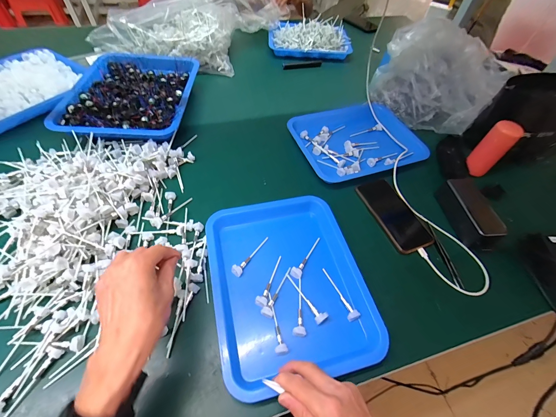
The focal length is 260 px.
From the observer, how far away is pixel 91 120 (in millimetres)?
554

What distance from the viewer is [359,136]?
0.687m

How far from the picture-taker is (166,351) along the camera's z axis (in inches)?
14.30

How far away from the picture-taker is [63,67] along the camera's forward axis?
0.726 meters

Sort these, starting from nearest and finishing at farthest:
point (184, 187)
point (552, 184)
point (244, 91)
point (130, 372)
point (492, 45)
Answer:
1. point (130, 372)
2. point (184, 187)
3. point (552, 184)
4. point (244, 91)
5. point (492, 45)

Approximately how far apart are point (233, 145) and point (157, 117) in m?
0.174

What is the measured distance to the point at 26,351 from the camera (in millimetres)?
347

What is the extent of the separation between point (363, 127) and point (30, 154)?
2.572ft

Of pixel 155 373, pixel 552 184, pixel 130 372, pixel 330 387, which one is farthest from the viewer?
pixel 552 184

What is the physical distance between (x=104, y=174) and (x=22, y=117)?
1.081ft

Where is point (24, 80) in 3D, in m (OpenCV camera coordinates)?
(-0.638, -0.322, 0.665)

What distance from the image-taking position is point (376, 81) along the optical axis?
0.769 m

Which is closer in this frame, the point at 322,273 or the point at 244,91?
the point at 322,273

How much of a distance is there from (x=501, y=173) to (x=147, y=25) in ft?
3.318

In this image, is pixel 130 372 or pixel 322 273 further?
pixel 322 273

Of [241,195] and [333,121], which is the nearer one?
[241,195]

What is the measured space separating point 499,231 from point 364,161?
282 mm

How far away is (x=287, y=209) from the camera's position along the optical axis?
1.616 feet

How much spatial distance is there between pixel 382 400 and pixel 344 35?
4.398 feet

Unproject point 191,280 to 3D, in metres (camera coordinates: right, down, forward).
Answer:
(-0.134, 0.112, 0.409)

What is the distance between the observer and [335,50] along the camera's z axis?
91.4 cm

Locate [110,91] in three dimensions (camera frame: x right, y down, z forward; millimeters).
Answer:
(-401, -281, 633)

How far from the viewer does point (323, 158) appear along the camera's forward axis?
1.988ft
